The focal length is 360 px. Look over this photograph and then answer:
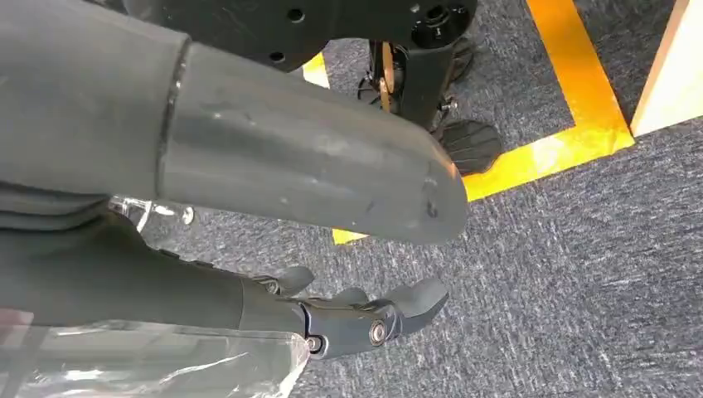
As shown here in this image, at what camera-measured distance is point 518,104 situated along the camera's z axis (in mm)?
619

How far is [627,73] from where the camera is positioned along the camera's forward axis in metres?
0.548

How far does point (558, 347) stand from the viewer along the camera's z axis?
20.59 inches

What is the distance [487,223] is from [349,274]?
28.5 centimetres

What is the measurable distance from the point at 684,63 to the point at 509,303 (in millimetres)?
376

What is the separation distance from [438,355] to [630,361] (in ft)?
0.869

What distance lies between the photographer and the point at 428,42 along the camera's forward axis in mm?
310

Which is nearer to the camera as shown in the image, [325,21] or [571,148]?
[325,21]

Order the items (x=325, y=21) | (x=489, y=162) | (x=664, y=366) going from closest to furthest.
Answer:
(x=325, y=21) < (x=664, y=366) < (x=489, y=162)

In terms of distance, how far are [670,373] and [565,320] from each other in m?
0.125

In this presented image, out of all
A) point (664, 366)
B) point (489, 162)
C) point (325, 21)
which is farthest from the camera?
point (489, 162)

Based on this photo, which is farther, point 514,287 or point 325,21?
point 514,287

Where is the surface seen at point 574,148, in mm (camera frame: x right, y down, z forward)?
(352, -85, 563)

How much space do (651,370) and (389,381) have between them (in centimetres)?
38.2

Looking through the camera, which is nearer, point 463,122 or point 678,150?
point 678,150

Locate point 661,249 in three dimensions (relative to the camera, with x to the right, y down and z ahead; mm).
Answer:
(425, 65, 487)

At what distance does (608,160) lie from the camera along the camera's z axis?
0.538m

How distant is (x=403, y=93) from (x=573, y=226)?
35.8cm

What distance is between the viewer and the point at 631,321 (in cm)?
48.8

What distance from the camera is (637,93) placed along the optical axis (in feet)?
1.762

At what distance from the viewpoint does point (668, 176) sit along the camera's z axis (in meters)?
0.498

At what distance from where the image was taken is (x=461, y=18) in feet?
0.951

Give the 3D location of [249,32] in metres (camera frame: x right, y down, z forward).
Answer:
(-0.055, -0.091, 0.193)
